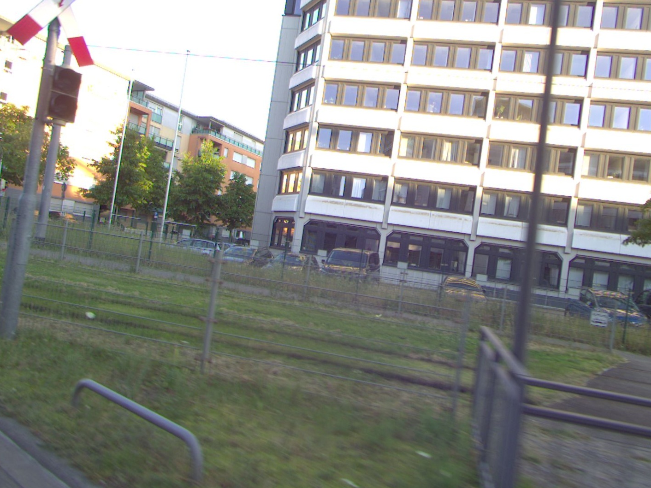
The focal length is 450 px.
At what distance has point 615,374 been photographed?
8155mm

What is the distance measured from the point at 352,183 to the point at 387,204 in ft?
9.66

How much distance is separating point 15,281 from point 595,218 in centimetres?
3113

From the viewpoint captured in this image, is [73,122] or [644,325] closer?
[73,122]

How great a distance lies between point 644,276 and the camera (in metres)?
27.4

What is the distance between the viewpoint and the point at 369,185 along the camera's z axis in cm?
3194

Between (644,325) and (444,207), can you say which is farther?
(444,207)

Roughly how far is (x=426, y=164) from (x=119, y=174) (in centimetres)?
2009

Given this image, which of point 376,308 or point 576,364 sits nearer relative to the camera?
point 576,364

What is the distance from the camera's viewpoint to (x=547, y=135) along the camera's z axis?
2.98 meters

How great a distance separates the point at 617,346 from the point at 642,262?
762 inches

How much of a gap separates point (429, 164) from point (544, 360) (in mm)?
23677

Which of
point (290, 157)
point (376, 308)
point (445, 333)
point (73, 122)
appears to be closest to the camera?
point (73, 122)

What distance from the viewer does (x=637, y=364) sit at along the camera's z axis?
9735 mm

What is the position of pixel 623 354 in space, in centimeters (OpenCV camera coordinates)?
(770, 274, 1124)

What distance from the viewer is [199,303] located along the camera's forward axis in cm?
922

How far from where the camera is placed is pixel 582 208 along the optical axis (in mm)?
28657

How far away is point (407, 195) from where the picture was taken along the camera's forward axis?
31.2 meters

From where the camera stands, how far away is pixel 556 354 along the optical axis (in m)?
9.25

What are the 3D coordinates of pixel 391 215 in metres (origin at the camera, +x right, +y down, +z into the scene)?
(4.54, -1.87, 31.08)

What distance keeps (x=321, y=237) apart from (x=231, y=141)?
41.2m

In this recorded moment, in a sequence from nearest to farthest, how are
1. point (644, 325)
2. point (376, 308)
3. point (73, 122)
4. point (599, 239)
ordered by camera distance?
point (73, 122)
point (376, 308)
point (644, 325)
point (599, 239)

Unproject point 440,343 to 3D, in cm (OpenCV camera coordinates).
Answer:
(229, 189, 889)
